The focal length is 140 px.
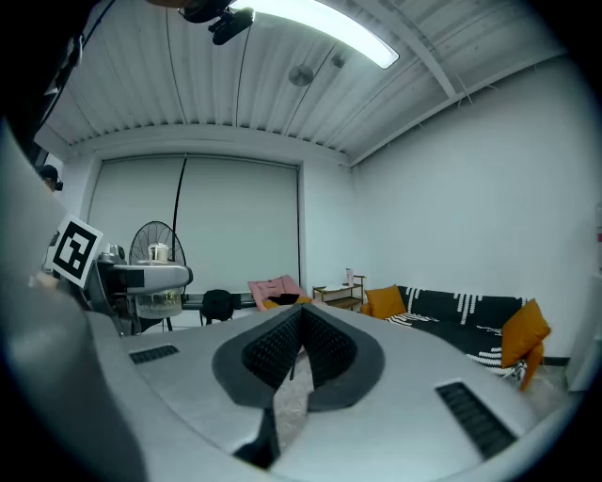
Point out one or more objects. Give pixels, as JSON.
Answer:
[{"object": "held container", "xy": [157, 299]}]

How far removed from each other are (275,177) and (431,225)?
2.319m

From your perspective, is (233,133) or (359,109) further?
(233,133)

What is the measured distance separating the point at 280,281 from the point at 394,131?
8.706 feet

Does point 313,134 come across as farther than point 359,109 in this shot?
Yes

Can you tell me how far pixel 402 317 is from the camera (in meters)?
1.291

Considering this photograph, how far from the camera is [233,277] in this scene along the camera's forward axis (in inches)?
70.82

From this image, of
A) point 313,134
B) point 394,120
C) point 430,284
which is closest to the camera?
point 430,284

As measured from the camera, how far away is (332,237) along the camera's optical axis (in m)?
2.215

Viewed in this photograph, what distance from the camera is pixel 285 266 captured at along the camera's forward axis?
209.6cm

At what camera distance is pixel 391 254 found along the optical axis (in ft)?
6.104

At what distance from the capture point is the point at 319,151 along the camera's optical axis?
225.4 cm

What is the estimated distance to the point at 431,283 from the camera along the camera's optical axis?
1293mm

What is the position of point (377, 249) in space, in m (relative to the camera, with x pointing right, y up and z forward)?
(1.190, -0.229, 2.099)

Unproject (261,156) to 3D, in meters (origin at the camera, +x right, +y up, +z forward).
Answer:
(-0.654, 1.244, 2.052)

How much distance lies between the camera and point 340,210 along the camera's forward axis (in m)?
2.355

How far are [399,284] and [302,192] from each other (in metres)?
1.976

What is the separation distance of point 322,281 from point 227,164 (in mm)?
2314
